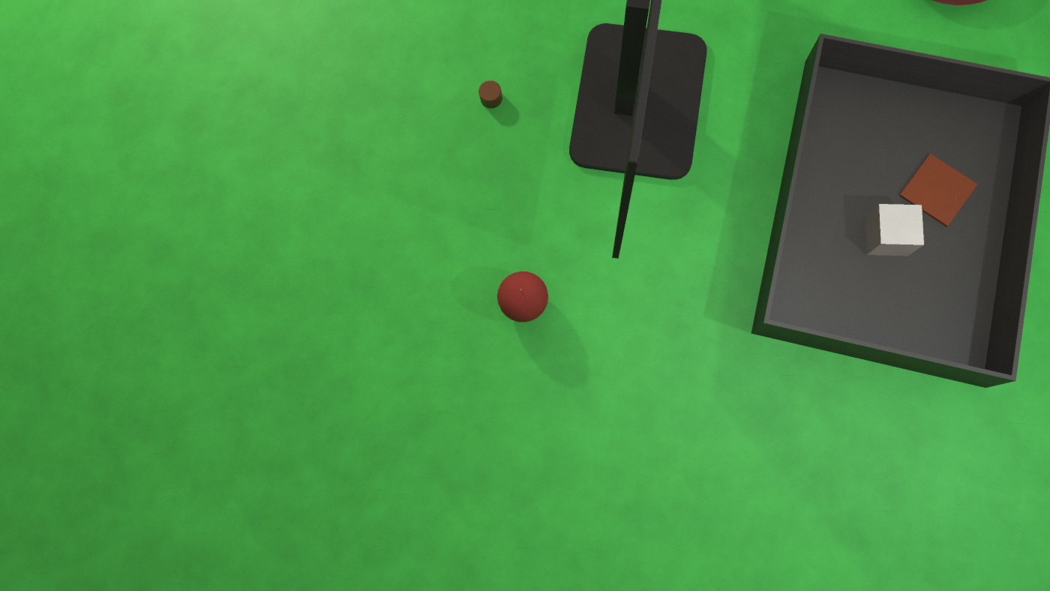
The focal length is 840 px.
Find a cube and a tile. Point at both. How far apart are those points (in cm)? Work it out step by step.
Cube: at (894, 229), depth: about 106.3 cm
Tile: at (938, 190), depth: about 112.0 cm
Gap across the image: about 10.2 cm
Depth gap = 112.0 - 106.3 = 5.7 cm
Total distance = sqrt(gap across the image^2 + depth gap^2) = sqrt(10.2^2 + 5.7^2) = 11.7 cm
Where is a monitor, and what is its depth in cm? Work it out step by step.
Position in the image: (664, 107)
Edges: (573, 120), (694, 137)
Apparent size = sqrt((694 - 573)^2 + (137 - 120)^2) = 122 px
Actual size: about 16.9 cm
Depth = focal length * actual size / apparent size = 840 * 16.9 / 122 = 116.4 cm
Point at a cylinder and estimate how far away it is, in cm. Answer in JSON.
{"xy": [490, 94], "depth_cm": 117.0}
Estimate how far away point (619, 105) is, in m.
1.141
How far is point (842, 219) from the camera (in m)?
1.124
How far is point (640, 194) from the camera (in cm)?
115.1
